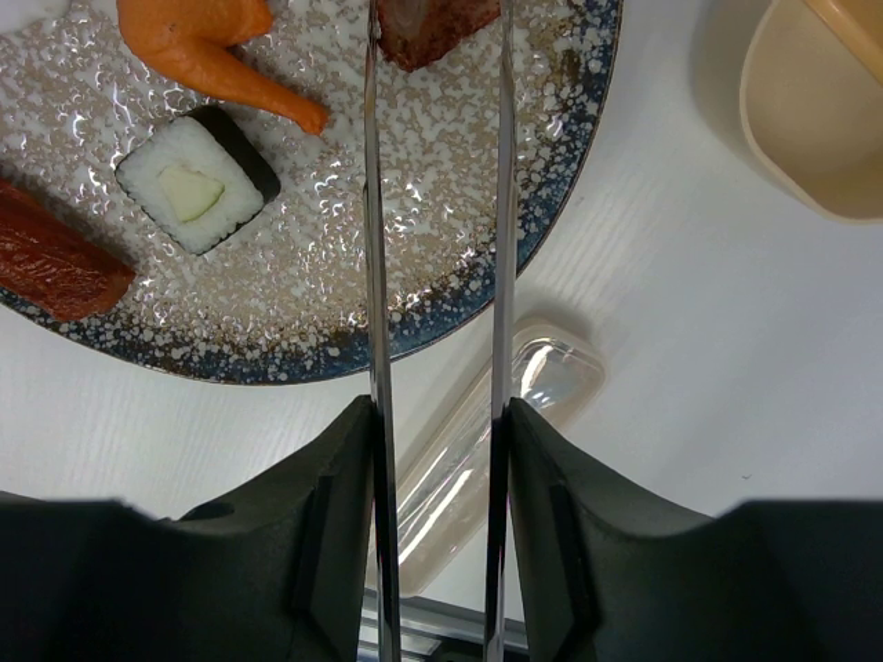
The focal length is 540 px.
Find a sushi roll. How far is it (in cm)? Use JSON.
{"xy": [193, 186], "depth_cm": 18.9}
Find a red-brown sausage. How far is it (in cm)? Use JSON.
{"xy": [55, 262], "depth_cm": 20.5}
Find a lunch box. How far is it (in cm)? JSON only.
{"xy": [814, 124], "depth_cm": 21.1}
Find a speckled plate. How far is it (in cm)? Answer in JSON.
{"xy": [435, 207], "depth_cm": 21.9}
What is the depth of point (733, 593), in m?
0.037
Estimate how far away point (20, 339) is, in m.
0.253
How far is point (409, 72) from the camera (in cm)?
19.2
